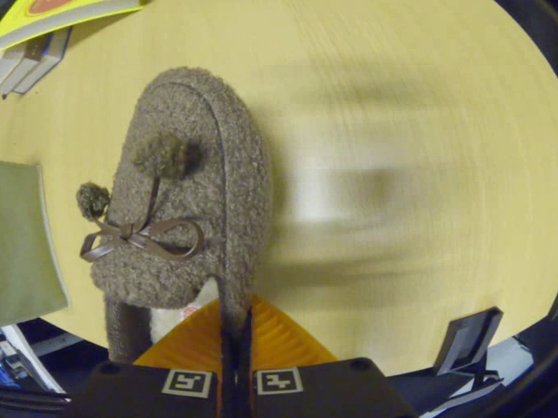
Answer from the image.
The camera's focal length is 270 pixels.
> Work out how far the round pale wooden table located at (396, 99) is from the point at (79, 145).
Roughly 355 mm.
> Who is nearer to the camera, the point at (79, 145) or the point at (312, 48)?
I'd say the point at (312, 48).
> What is the depth value of the round pale wooden table located at (396, 99)?
It's roughly 176 mm from the lens.
> How far back from the lens is the point at (376, 167)?
Its depth is about 185 mm.
> How far does the point at (31, 109) lie from the point of view of this shot?
The depth is 302 mm.
> Less than 300 mm from the camera: is that where the point at (309, 139) is? True or false?
True
> Distance of the point at (262, 65) from the lens?
199 mm from the camera.
> How far off is the point at (407, 206) from whoever took this picture?
Estimated at 182 mm.
